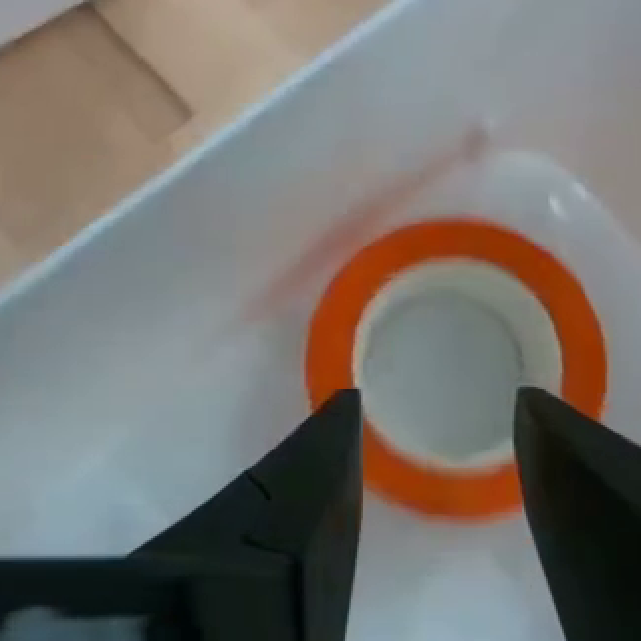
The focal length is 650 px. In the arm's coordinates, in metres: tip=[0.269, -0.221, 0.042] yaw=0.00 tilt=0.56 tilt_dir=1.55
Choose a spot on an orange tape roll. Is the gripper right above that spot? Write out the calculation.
Orange tape roll: at (453, 368)
Spot straight below the gripper: (438, 432)
Error right in the image ≈ 0.004 m
Error up in the image ≈ 0.014 m
Image right, in the arm's axes = (cos(yaw), sin(yaw)) = (cos(0.00), sin(0.00)) = (1.000, 0.000)
Image up, in the arm's axes = (-sin(yaw), cos(yaw)) = (0.000, 1.000)
Move = error right · image right + error up · image up = 0.004 · (1.000, 0.000) + 0.014 · (0.000, 1.000) = (0.004, 0.014) m
Goal = tip + move = (0.269, -0.221) + (0.004, 0.014) = (0.273, -0.207) m
Length of the move = √(0.004² + 0.014²) = 0.015 m
Lined up (within 0.02 m)? 0.015 < 0.02, so yes
